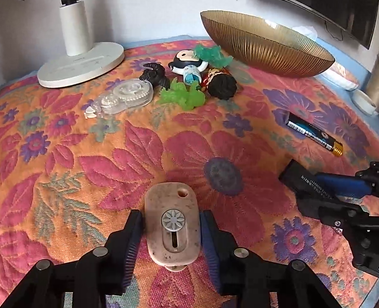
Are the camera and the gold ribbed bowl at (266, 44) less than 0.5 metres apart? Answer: yes
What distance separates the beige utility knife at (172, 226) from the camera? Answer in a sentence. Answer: From the lens, the beige utility knife at (172, 226) is about 0.108 metres away.
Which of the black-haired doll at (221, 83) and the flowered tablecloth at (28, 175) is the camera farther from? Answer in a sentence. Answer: Looking at the black-haired doll at (221, 83) and the flowered tablecloth at (28, 175), the one further back is the black-haired doll.
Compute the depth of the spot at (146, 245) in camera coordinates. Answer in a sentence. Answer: The distance between the lens and the spot at (146, 245) is 0.109 metres.
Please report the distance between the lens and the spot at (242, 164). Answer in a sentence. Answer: Along the camera's viewing axis, the spot at (242, 164) is 0.161 metres out.
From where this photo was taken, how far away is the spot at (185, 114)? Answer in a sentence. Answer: Relative to the camera, the spot at (185, 114) sits at a depth of 0.199 metres.
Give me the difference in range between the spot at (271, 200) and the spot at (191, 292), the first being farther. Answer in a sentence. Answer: Behind the spot at (191, 292), at a greater camera distance, sits the spot at (271, 200), by 0.048 metres.
